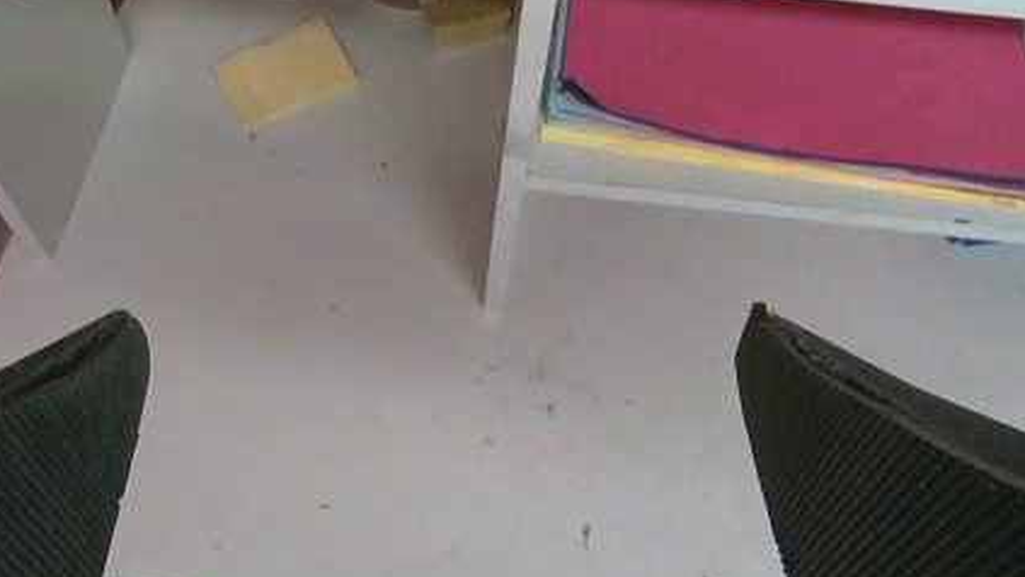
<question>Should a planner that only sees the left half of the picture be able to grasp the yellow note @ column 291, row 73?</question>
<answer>Yes</answer>
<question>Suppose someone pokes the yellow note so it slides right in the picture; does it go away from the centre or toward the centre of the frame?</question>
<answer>Toward the centre</answer>
